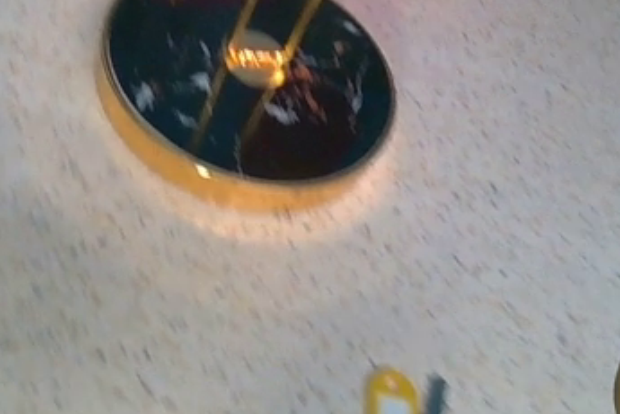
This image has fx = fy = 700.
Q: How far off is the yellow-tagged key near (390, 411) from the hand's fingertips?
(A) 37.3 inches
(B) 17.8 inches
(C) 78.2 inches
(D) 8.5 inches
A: D
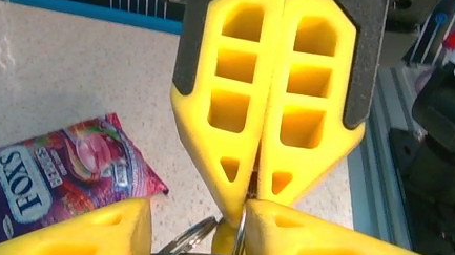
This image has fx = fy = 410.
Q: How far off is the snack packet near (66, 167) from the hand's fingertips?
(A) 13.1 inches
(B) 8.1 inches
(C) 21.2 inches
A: A
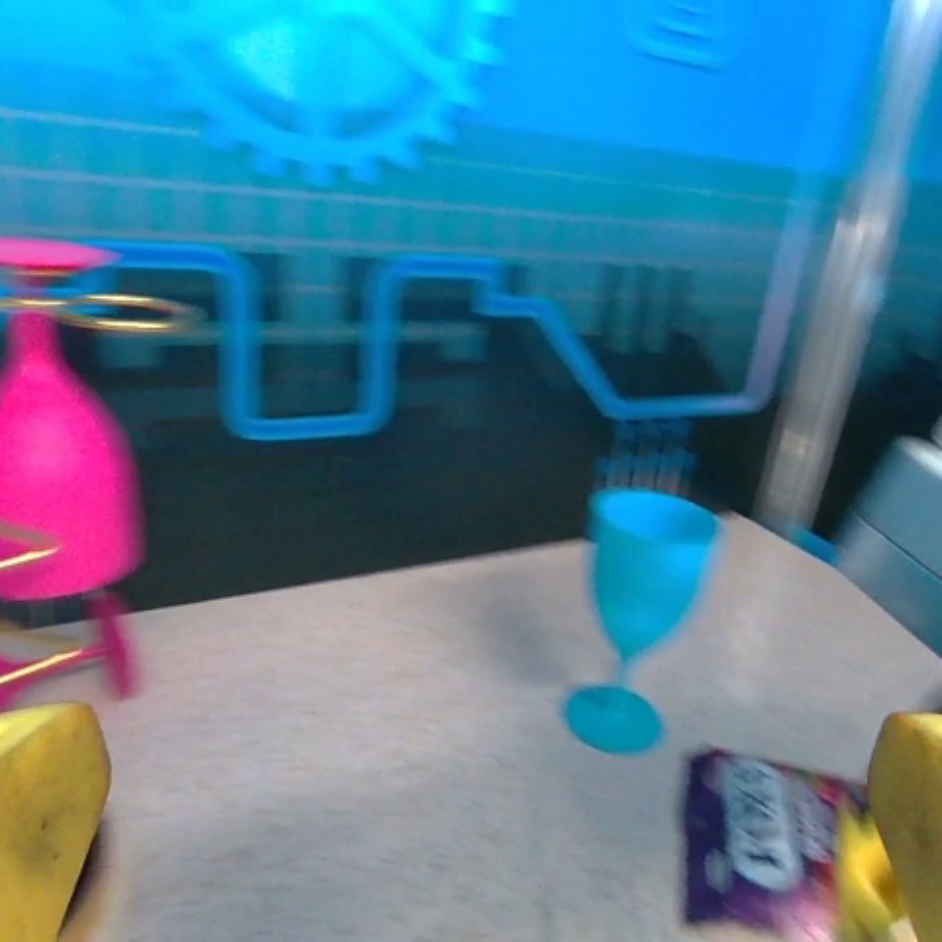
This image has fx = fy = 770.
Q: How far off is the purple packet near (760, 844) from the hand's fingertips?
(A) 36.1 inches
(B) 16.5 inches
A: B
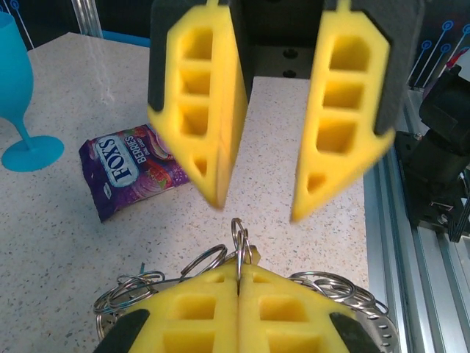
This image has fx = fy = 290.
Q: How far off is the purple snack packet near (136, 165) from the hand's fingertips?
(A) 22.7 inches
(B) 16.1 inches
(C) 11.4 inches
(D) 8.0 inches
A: C
